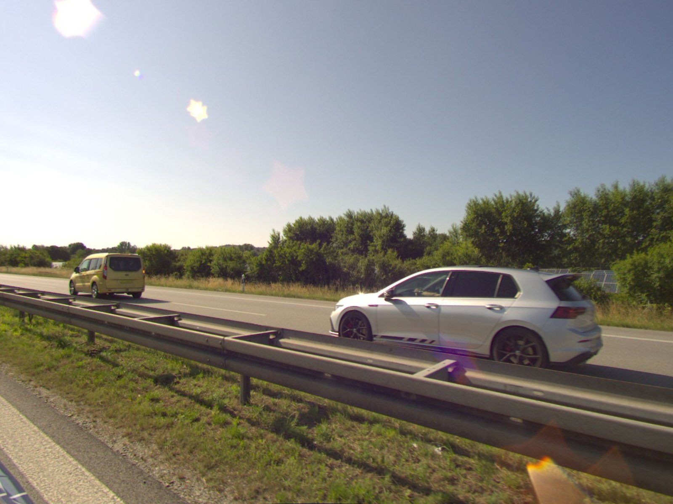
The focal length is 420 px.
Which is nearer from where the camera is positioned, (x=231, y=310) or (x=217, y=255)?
(x=231, y=310)

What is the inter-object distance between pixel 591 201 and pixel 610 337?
6934 cm

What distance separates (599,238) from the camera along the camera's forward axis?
63127 millimetres

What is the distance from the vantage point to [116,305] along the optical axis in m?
14.4

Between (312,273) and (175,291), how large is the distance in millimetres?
18590

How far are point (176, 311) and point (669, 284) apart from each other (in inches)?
812

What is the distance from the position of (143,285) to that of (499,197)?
7191cm

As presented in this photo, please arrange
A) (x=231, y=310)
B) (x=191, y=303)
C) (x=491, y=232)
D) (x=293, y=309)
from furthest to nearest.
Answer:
(x=491, y=232), (x=191, y=303), (x=293, y=309), (x=231, y=310)

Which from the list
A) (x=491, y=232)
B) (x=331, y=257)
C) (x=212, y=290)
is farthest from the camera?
(x=491, y=232)

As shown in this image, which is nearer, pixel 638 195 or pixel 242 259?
pixel 242 259

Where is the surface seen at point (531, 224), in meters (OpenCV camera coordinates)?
(33.71, -4.74, 74.57)

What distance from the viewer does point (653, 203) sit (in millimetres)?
57840

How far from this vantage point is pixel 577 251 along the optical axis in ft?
218

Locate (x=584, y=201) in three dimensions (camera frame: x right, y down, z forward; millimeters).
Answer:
(37392, -7399, 65474)

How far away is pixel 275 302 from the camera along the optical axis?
694 inches

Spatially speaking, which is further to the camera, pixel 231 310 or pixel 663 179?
pixel 663 179

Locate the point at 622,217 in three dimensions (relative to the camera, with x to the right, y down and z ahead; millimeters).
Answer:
(41201, -4868, 62868)

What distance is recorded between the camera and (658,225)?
57.3 metres

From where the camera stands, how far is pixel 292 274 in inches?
1340

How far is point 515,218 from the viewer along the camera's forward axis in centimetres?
7318

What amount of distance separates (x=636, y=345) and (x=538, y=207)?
75.3 metres

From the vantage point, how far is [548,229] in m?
73.7

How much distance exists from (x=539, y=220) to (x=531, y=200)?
4849mm
